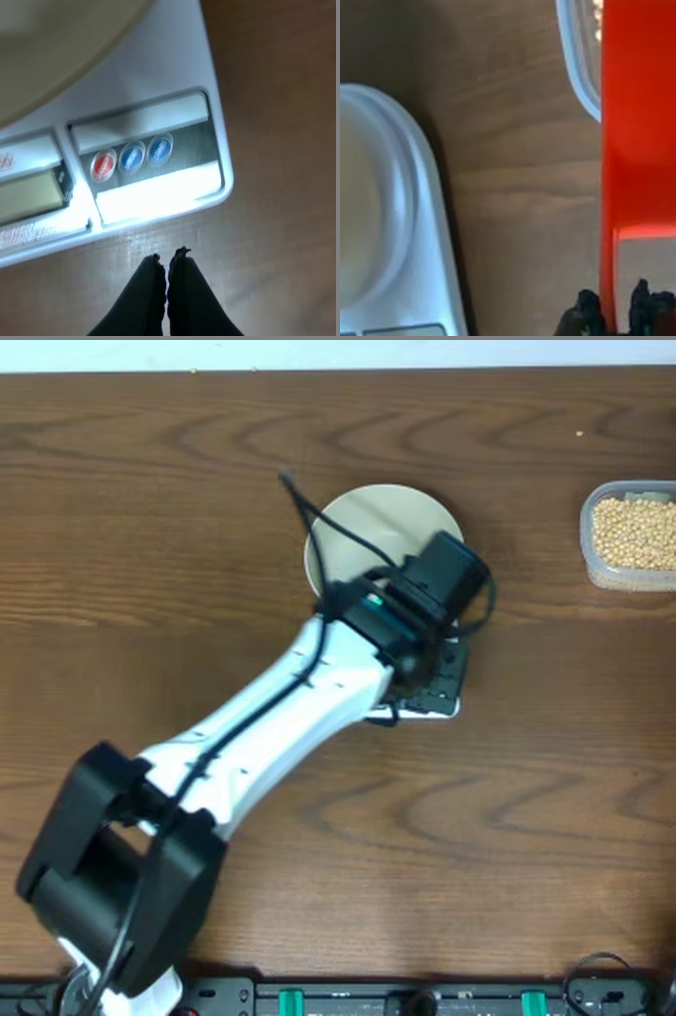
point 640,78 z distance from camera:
3.7 in
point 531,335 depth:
15.8 in
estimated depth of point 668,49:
3.7 in
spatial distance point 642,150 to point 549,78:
11.6 in
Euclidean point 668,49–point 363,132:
12.7 in
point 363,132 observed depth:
15.7 in
